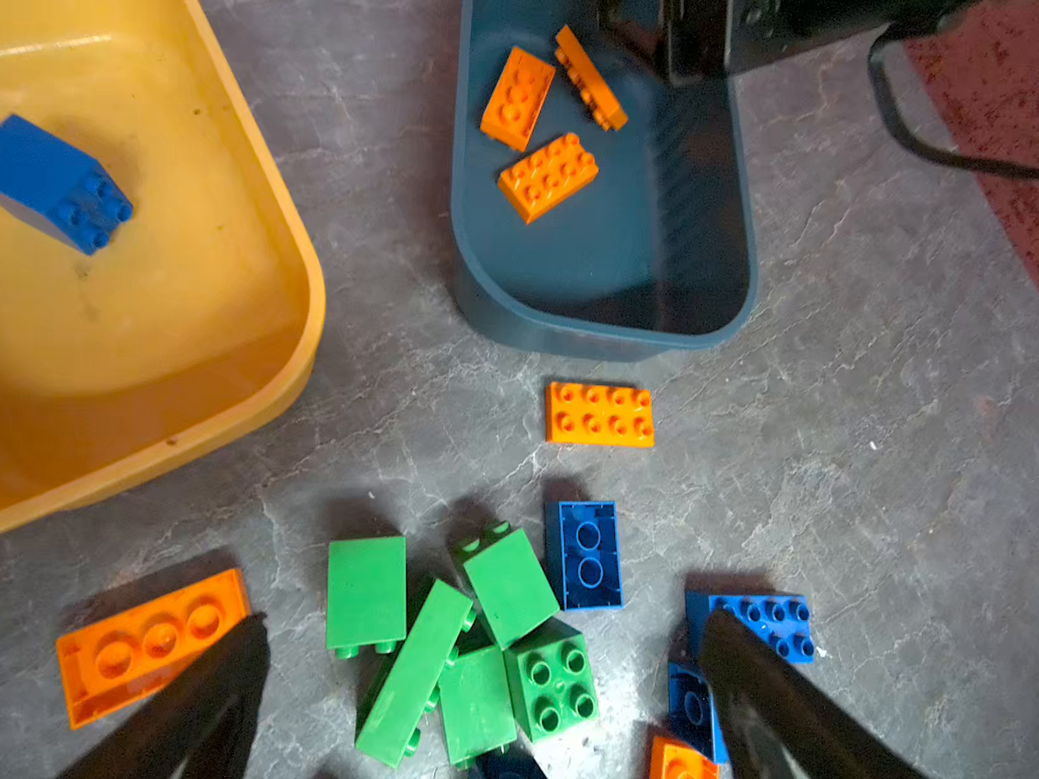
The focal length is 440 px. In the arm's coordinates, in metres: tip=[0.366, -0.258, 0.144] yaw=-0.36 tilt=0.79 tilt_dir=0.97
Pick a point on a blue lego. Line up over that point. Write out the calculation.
Blue lego: at (50, 185)
Where the gripper would land: (423, 583)
Gap right in the picture ≈ -0.164 m
Gap up in the picture ≈ 0.153 m
Picture right, in the arm's axes = (cos(yaw), sin(yaw)) = (cos(-0.36), sin(-0.36)) = (0.936, -0.352)
Picture up, in the arm's axes = (-sin(yaw), cos(yaw)) = (0.352, 0.936)
Move = gap right × picture right + gap up × picture up = -0.164 × (0.936, -0.352) + 0.153 × (0.352, 0.936) = (-0.100, 0.201) m
Goal = tip + move = (0.366, -0.258) + (-0.100, 0.201) = (0.266, -0.057) m
Distance to move = √((-0.100)² + 0.201²) = 0.225 m
Lined up before the move (within 0.02 m)? 0.225 ≥ 0.02, so no
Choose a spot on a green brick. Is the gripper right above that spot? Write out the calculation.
Green brick: at (367, 591)
Where the gripper would land: (423, 583)
Gap right in the picture ≈ -0.024 m
Gap up in the picture ≈ -0.001 m
Picture right, in the arm's axes = (cos(yaw), sin(yaw)) = (cos(-0.36), sin(-0.36)) = (0.936, -0.352)
Picture up, in the arm's axes = (-sin(yaw), cos(yaw)) = (0.352, 0.936)
Move = gap right × picture right + gap up × picture up = -0.024 × (0.936, -0.352) + (-0.001) × (0.352, 0.936) = (-0.023, 0.008) m
Goal = tip + move = (0.366, -0.258) + (-0.023, 0.008) = (0.343, -0.250) m
Distance to move = √((-0.023)² + 0.008²) = 0.024 m
Lined up (within 0.02 m)? 0.024 ≥ 0.02, so no
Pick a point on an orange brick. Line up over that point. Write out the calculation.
Orange brick: at (120, 658)
Where the gripper would land: (423, 583)
Gap right in the picture ≈ -0.118 m
Gap up in the picture ≈ -0.023 m
Picture right, in the arm's axes = (cos(yaw), sin(yaw)) = (cos(-0.36), sin(-0.36)) = (0.936, -0.352)
Picture up, in the arm's axes = (-sin(yaw), cos(yaw)) = (0.352, 0.936)
Move = gap right × picture right + gap up × picture up = -0.118 × (0.936, -0.352) + (-0.023) × (0.352, 0.936) = (-0.119, 0.020) m
Goal = tip + move = (0.366, -0.258) + (-0.119, 0.020) = (0.247, -0.238) m
Distance to move = √((-0.119)² + 0.020²) = 0.121 m
Lined up before the move (within 0.02 m)? 0.121 ≥ 0.02, so no
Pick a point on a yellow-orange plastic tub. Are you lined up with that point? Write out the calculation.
Yellow-orange plastic tub: at (63, 371)
Where the gripper would land: (423, 583)
Gap right in the picture ≈ -0.164 m
Gap up in the picture ≈ 0.087 m
Picture right, in the arm's axes = (cos(yaw), sin(yaw)) = (cos(-0.36), sin(-0.36)) = (0.936, -0.352)
Picture up, in the arm's axes = (-sin(yaw), cos(yaw)) = (0.352, 0.936)
Move = gap right × picture right + gap up × picture up = -0.164 × (0.936, -0.352) + 0.087 × (0.352, 0.936) = (-0.123, 0.139) m
Goal = tip + move = (0.366, -0.258) + (-0.123, 0.139) = (0.243, -0.119) m
Distance to move = √((-0.123)² + 0.139²) = 0.186 m
Lined up (within 0.02 m)? 0.186 ≥ 0.02, so no
